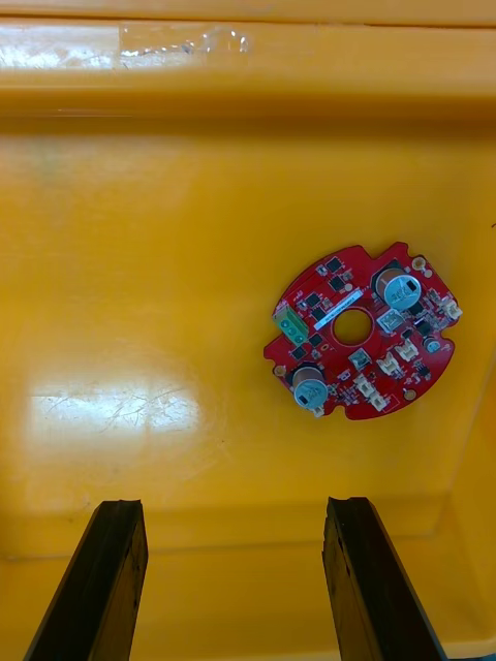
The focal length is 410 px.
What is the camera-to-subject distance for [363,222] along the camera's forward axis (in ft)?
0.605

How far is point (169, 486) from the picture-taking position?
24.8 cm

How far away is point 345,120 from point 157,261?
100 millimetres

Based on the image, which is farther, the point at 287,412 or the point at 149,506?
the point at 149,506

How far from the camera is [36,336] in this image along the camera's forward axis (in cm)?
19.9

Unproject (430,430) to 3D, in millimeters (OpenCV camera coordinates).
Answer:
(115, 66, 242)

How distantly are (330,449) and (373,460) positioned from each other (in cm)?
3.0

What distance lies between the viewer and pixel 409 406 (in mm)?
233

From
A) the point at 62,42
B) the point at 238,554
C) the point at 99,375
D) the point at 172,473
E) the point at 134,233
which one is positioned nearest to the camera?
the point at 62,42

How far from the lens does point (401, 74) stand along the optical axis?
0.104 metres

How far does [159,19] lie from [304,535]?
11.45 inches

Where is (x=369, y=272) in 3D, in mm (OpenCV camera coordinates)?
(61, -23, 189)

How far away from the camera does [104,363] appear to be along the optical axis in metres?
0.207

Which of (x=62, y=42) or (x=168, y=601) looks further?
(x=168, y=601)

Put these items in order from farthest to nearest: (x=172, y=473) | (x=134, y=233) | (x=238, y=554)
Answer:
1. (x=238, y=554)
2. (x=172, y=473)
3. (x=134, y=233)

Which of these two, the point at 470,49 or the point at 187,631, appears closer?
the point at 470,49

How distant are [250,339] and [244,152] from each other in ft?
0.290

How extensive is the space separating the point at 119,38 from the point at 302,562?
11.88 inches

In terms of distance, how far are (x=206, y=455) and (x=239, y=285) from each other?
0.108m

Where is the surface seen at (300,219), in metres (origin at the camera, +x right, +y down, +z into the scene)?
(0.028, -0.045, 0.182)

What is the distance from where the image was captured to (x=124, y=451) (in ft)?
0.767

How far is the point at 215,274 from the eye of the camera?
0.625 feet

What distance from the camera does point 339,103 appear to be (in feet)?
0.377
